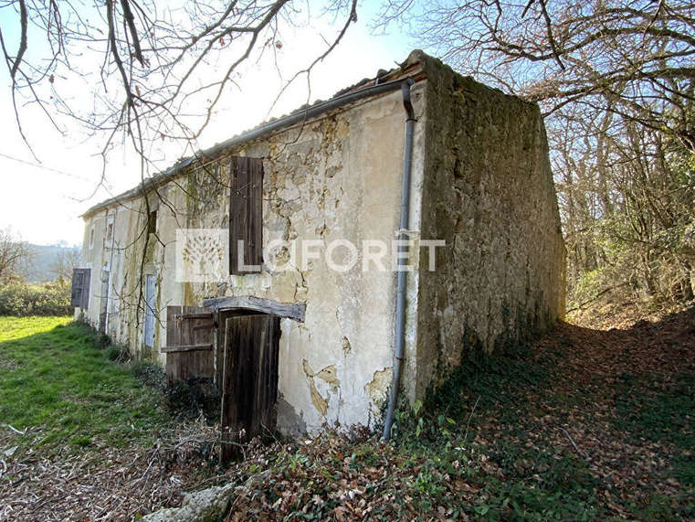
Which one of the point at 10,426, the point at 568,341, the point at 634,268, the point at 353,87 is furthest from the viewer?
the point at 634,268

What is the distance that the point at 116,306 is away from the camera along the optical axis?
11.1 metres

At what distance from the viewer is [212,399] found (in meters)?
6.59

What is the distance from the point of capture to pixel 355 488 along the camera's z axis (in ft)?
10.3

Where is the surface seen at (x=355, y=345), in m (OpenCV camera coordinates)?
(0.07, 0.92, 4.60)

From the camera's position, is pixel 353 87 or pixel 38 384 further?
pixel 38 384

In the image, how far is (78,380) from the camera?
8012 millimetres

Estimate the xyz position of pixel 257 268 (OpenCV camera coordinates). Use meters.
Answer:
(-1.33, 0.10, 5.91)

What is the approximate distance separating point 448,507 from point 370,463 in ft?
2.70

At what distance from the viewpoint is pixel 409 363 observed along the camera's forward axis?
4183mm

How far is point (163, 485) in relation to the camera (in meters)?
4.49

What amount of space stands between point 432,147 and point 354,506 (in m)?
3.30

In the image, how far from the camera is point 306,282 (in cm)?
521

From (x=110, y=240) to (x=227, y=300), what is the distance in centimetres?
771

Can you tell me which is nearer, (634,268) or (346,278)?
(346,278)

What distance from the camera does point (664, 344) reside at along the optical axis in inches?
282

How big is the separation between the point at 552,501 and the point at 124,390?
7288 mm

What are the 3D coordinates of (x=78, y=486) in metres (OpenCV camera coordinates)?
(-3.03, 2.53, 4.44)

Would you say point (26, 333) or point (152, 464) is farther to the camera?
point (26, 333)

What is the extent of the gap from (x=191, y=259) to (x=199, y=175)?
1541 mm

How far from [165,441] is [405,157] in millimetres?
4733

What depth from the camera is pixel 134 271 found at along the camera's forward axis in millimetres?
9961

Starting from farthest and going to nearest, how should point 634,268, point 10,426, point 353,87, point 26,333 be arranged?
1. point 26,333
2. point 634,268
3. point 10,426
4. point 353,87
